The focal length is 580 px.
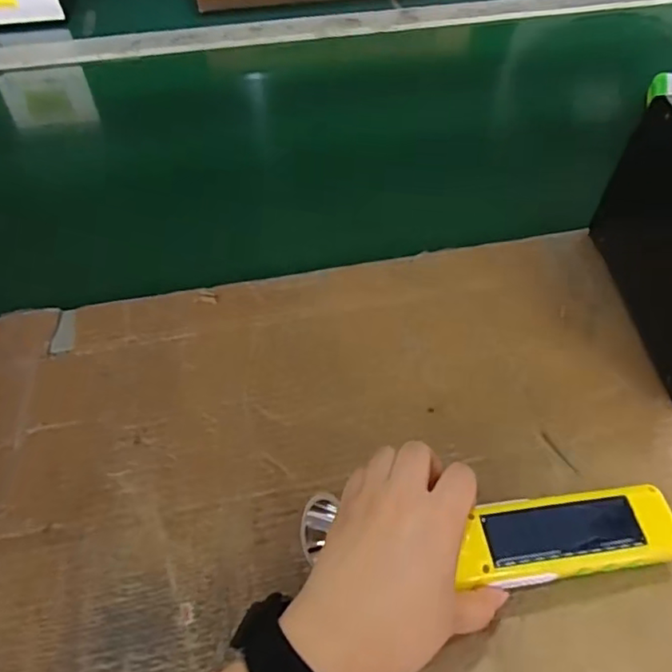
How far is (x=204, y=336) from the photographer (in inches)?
18.00

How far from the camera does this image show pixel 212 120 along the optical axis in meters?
0.905

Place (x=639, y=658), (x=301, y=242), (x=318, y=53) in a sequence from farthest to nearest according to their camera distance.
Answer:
1. (x=301, y=242)
2. (x=318, y=53)
3. (x=639, y=658)

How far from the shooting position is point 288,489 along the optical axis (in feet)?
1.284

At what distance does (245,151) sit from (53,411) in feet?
2.098

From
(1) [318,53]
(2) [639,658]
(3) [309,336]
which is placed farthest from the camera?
(1) [318,53]

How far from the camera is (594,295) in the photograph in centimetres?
47.8

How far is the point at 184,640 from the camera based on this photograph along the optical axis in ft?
1.123

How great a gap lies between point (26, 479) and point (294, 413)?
0.599ft

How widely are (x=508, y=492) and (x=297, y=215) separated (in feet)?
2.341

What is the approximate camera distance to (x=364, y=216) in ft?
3.412

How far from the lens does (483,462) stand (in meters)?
0.402

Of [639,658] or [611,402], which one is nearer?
[639,658]

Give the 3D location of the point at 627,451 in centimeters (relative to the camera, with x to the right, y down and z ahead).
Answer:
(19.8, 7.8, 40.2)

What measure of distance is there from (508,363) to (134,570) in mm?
291

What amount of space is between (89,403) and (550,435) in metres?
0.327

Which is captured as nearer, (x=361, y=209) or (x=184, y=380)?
(x=184, y=380)

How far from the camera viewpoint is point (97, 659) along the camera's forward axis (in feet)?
1.113

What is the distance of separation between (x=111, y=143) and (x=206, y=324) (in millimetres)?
559

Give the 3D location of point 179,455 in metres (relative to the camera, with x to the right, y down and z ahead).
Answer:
(-0.106, 0.080, 0.399)

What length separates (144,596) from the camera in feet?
1.163

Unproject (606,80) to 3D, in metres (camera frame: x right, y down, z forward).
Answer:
(0.466, -0.441, 0.968)

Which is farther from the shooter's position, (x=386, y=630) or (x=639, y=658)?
(x=639, y=658)
